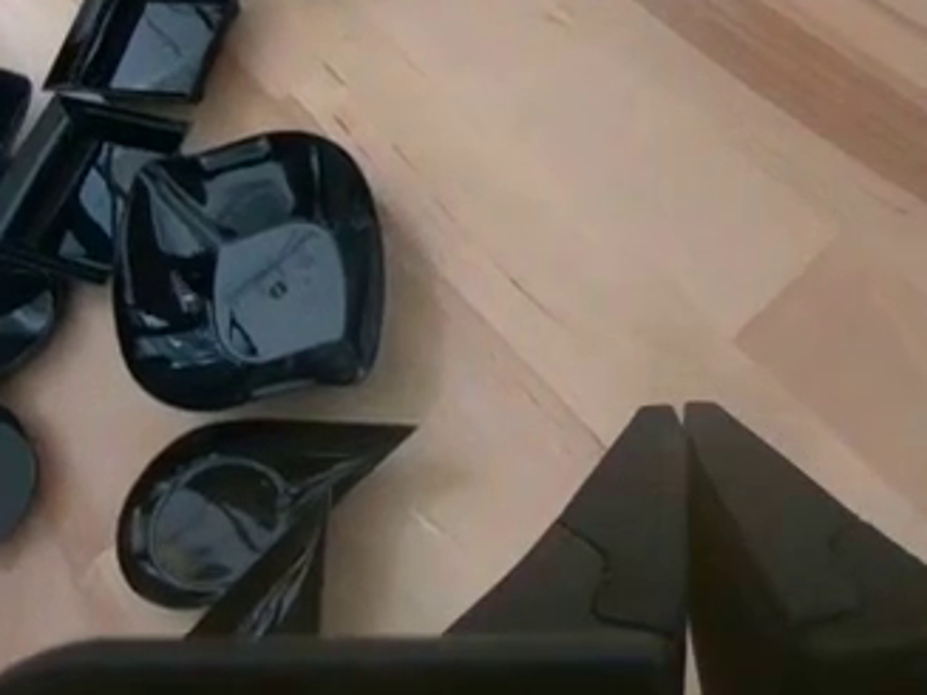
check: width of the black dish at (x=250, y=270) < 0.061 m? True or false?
False.

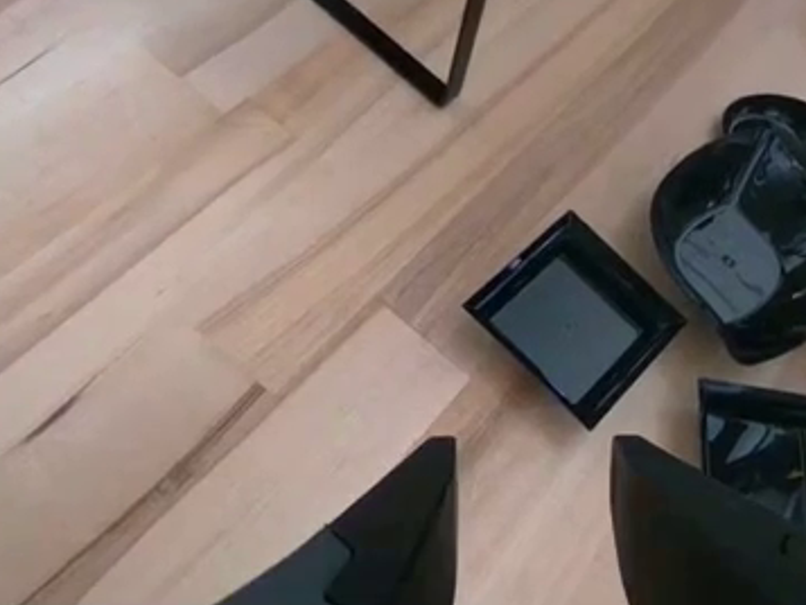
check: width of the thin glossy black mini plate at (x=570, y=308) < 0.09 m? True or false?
True.

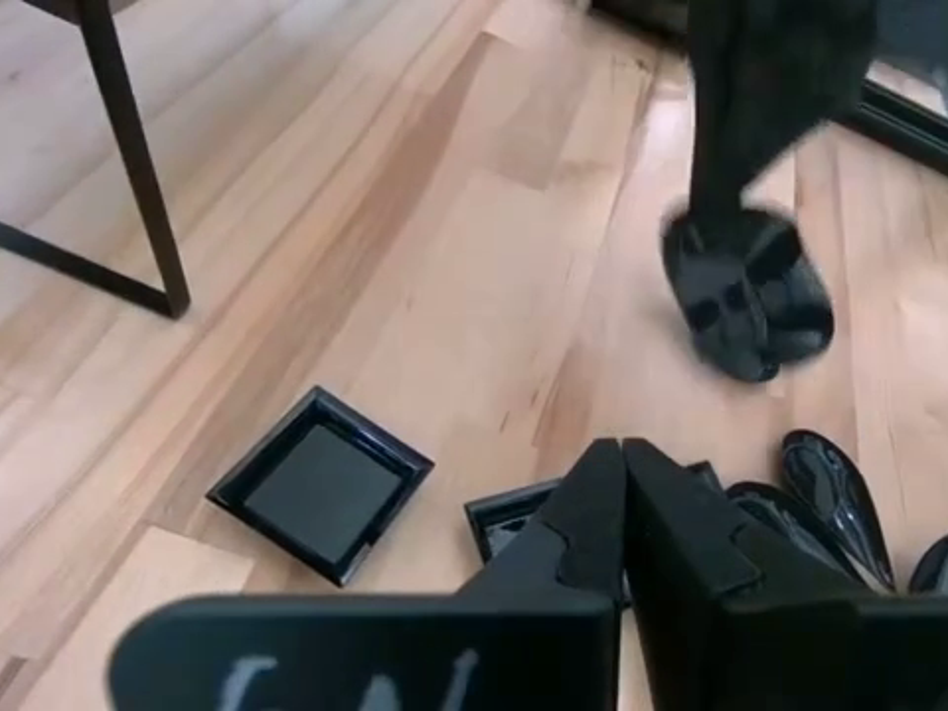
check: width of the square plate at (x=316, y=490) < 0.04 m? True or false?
False.

